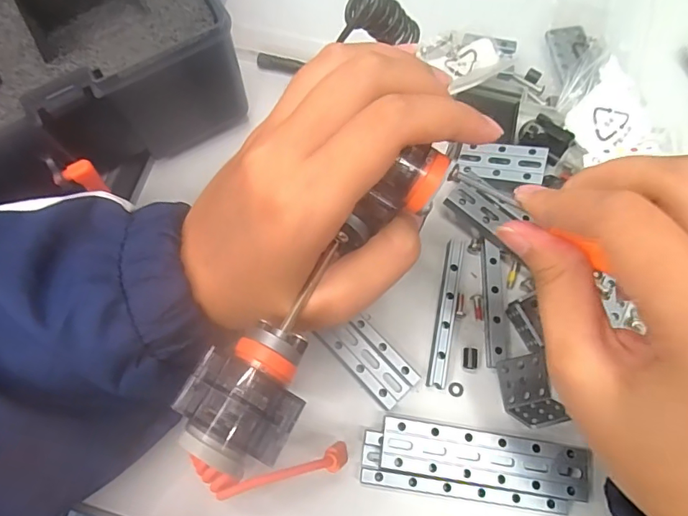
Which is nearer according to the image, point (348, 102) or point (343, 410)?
point (348, 102)

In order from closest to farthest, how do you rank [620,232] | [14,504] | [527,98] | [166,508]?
[620,232] < [14,504] < [166,508] < [527,98]

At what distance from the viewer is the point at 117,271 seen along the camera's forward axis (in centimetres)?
18.4

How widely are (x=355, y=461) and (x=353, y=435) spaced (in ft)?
0.04

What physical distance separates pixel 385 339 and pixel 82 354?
5.52 inches

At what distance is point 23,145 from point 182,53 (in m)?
0.08

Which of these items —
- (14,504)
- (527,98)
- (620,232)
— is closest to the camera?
(620,232)

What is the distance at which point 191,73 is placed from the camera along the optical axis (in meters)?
0.22

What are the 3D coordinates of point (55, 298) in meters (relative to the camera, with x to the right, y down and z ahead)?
(-0.111, 0.015, 0.176)

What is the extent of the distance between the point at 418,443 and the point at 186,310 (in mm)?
126

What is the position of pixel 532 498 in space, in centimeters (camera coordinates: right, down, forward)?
(8.7, 11.1, 22.6)

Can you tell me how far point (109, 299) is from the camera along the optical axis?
179 millimetres

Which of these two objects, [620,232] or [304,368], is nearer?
[620,232]

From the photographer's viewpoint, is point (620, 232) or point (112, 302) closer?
point (620, 232)

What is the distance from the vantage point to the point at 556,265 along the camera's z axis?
0.17 metres

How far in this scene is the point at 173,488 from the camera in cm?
22.3

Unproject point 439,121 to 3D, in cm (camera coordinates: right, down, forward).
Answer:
(2.9, -4.2, 15.0)

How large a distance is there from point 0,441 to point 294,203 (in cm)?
14.7

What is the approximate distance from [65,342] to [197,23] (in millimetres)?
151

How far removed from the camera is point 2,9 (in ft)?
0.70

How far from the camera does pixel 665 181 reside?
0.14 meters

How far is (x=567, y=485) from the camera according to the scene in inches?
8.90

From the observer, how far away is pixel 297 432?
0.776 ft
